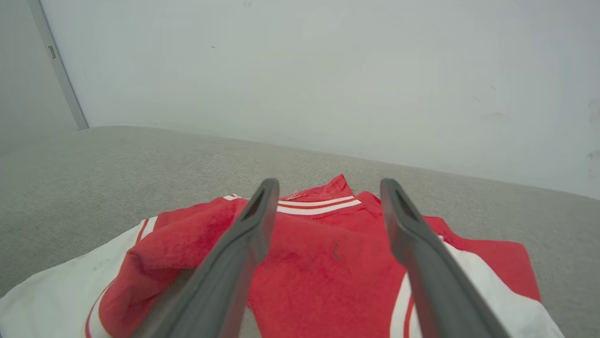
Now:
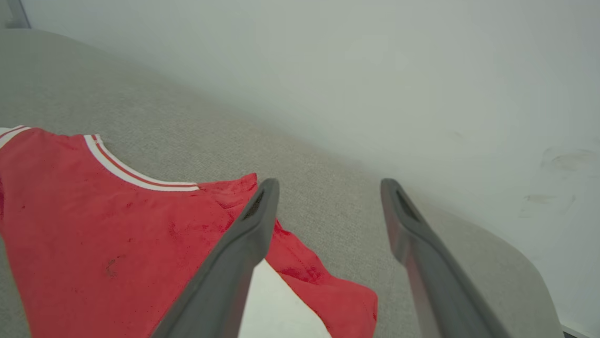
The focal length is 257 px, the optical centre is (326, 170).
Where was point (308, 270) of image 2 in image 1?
hidden
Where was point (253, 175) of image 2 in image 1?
[341, 177]
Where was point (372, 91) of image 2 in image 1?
[407, 100]
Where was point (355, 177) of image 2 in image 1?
[422, 170]
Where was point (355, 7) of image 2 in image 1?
[376, 35]
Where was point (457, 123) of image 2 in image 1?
[495, 105]
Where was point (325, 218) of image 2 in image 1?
[415, 201]
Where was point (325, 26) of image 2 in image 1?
[353, 58]
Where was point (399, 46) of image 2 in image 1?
[422, 54]
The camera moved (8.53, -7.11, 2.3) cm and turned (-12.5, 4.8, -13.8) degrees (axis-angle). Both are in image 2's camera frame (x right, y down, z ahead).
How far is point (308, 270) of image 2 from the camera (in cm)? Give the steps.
In image 1: hidden, so can't triangulate
Depth by eye ≈ 25.1 cm
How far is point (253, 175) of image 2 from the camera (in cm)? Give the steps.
In image 1: (341, 177)
Lens distortion: small
With the camera's turn undone = (341, 177) rotated by (12.5, -4.8, 13.8) degrees = (324, 122)
Parallax in x = 324 − 253 = 71 px
Pixels from centre = 324 − 326 = -2 px
Depth = (focal length × move right − pixels from centre × move ahead) / parallax = (257 × 8.53 − (-2) × 2.3) / 71 = (2192.21 − (-4.6)) / 71 = 2196.81 / 71 = 30.9 cm
